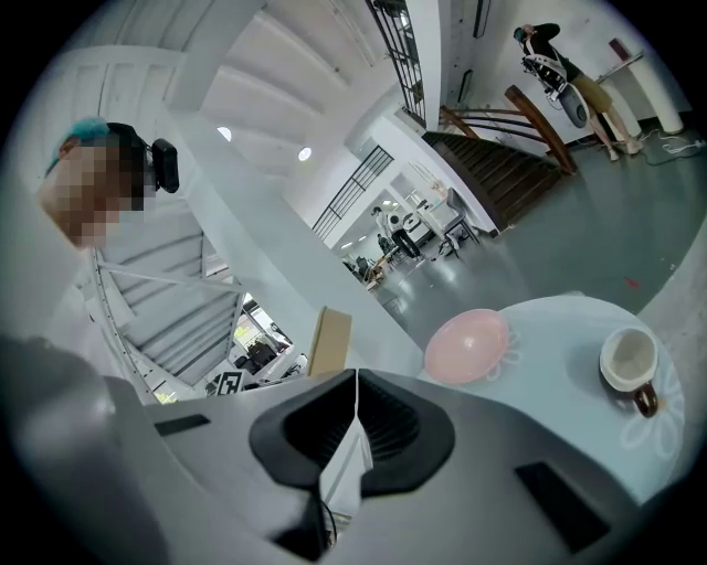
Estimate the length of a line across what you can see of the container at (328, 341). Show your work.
True span ~ 4.5 cm
Opposite edges: (313, 340), (348, 347)
Span in pixels = sqrt((348 - 313)**2 + (347 - 340)**2) = 36 px
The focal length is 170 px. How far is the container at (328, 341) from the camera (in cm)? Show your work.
Depth = focal length * true span / span in pixels = 170 * 4.5 / 36 = 21.2 cm
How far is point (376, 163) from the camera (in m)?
5.13
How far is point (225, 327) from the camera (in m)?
1.01
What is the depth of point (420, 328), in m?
1.62
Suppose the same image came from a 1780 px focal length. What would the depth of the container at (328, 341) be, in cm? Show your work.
Depth = focal length * true span / span in pixels = 1780 * 4.5 / 36 = 222.5 cm
